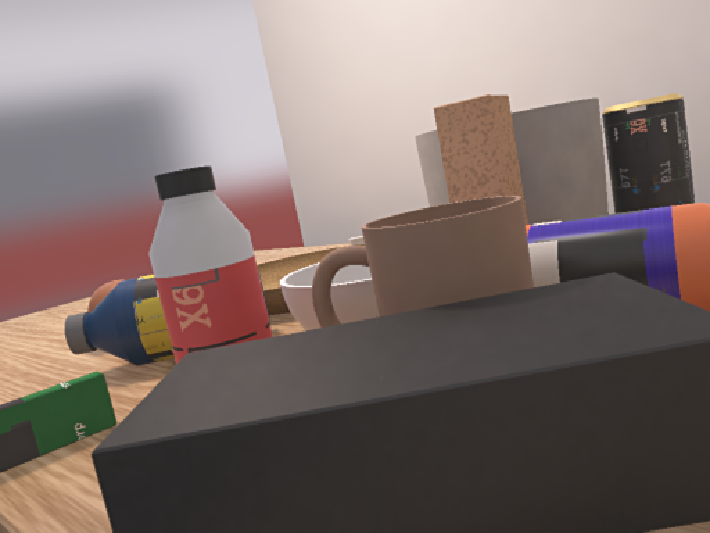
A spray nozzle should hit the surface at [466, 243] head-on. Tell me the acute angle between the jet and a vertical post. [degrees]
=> ~89°
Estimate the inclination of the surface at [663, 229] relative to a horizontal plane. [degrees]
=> ~43°
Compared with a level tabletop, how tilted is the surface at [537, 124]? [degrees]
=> ~89°
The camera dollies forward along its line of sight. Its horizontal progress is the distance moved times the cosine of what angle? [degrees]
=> ~9°
